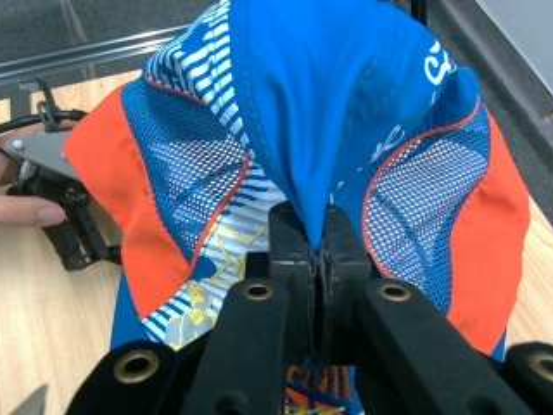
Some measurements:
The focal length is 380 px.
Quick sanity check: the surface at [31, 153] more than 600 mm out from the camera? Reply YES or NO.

NO

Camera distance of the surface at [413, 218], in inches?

4.7 in

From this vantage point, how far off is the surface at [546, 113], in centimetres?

133.1 cm

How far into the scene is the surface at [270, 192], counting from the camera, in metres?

0.115 m

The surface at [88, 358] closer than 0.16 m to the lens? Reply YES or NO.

NO

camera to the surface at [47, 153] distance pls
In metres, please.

0.254 m

